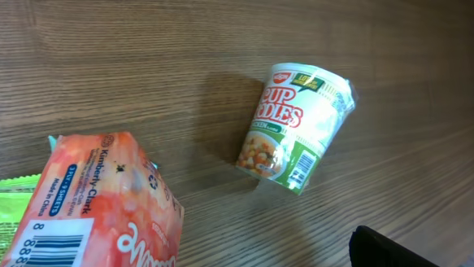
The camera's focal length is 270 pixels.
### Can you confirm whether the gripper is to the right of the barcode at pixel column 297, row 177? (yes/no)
no

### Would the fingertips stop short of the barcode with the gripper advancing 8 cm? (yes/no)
yes

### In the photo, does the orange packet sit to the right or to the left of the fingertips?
left

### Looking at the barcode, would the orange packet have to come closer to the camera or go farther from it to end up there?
farther

